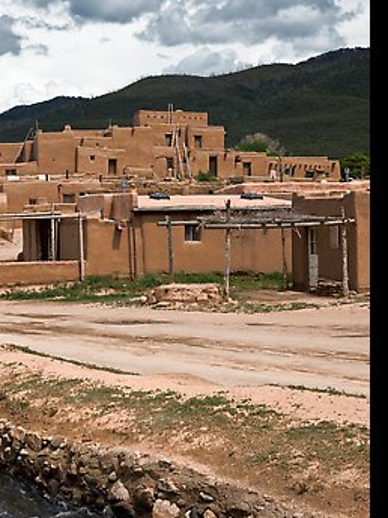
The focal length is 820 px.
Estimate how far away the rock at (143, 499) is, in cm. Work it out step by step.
Endpoints: (143, 486), (143, 509)
True size ≈ 24.8 cm
Size in the image = 509 − 486 = 23 px
Distance from the camera = focal length × true size / size in the image = 820 × 24.8 / 23 = 884.2 cm
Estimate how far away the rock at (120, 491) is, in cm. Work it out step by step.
Endpoints: (109, 490), (130, 498)
True size ≈ 24.9 cm
Size in the image = √((130 − 109)² + (498 − 490)²) = 22 px
Distance from the camera = focal length × true size / size in the image = 820 × 24.9 / 22 = 928.1 cm
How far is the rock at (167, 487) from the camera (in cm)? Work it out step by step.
Endpoints: (157, 483), (179, 490)
True size ≈ 24.7 cm
Size in the image = √((179 − 157)² + (490 − 483)²) = 23 px
Distance from the camera = focal length × true size / size in the image = 820 × 24.7 / 23 = 880.6 cm
